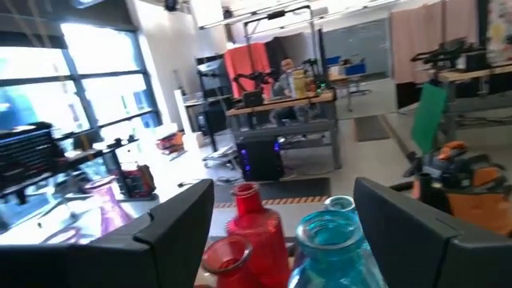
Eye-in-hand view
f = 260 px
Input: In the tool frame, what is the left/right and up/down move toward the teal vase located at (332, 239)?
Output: right by 3.5 cm, down by 6.1 cm
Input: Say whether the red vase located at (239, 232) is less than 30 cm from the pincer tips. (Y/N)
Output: Y
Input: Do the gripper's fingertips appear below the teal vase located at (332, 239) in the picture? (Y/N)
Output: N
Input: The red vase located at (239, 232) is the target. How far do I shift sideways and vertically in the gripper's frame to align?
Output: left by 3.2 cm, down by 11.0 cm
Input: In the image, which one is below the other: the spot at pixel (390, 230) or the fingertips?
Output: the spot at pixel (390, 230)
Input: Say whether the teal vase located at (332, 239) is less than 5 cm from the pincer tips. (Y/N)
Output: N
